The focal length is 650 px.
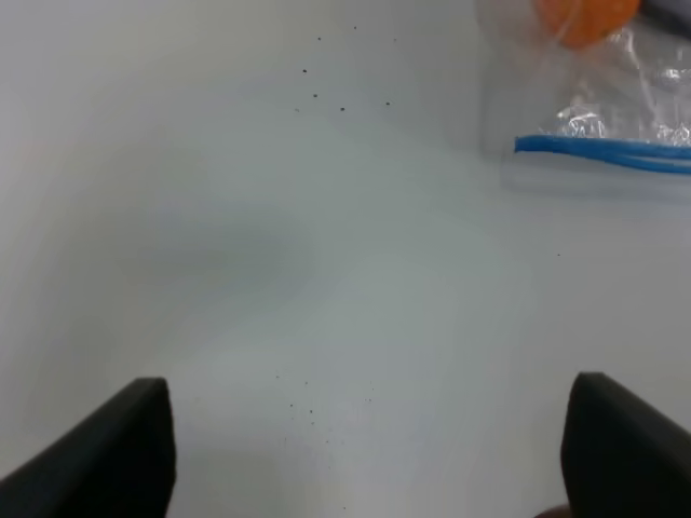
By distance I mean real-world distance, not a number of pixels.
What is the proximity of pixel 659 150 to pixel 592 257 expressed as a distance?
0.111m

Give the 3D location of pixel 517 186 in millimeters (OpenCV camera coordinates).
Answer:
(114, -53, 450)

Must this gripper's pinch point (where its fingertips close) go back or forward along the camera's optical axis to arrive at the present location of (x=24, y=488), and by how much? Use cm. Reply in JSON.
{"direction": "back", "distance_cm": 3.9}

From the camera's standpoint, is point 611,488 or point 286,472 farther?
point 286,472

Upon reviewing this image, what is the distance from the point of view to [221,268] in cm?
40.4

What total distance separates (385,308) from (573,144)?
0.634 ft

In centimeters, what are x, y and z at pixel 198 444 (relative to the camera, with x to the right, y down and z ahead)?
(-8.2, 9.7, 35.2)

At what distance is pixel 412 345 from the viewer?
1.268 feet

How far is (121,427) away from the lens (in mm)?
100

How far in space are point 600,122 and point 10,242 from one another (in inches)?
16.14

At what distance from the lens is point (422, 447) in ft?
1.175

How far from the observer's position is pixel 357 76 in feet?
1.616

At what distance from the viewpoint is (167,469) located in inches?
4.78

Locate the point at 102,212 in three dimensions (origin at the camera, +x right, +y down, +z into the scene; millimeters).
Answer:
(-158, -32, 419)

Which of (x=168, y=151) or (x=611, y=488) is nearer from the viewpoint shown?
(x=611, y=488)

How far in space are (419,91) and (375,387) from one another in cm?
23.4

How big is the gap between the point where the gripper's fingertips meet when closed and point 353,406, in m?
0.248

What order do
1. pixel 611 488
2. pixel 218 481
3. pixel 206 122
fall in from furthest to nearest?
pixel 206 122 → pixel 218 481 → pixel 611 488

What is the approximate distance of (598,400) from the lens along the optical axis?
0.353 feet

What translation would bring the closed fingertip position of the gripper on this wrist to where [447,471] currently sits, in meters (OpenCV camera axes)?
(0.048, 0.081, 0.229)

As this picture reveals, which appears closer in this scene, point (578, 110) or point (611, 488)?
point (611, 488)

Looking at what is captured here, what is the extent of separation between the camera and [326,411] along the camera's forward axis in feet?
1.194

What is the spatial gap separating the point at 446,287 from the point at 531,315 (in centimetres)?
5.4

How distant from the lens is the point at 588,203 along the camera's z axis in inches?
17.60

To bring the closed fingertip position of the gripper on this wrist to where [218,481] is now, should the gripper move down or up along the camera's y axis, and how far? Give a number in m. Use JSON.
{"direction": "down", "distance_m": 0.084}

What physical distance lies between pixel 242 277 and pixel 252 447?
0.338 ft

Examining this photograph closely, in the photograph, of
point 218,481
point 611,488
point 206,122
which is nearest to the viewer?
point 611,488
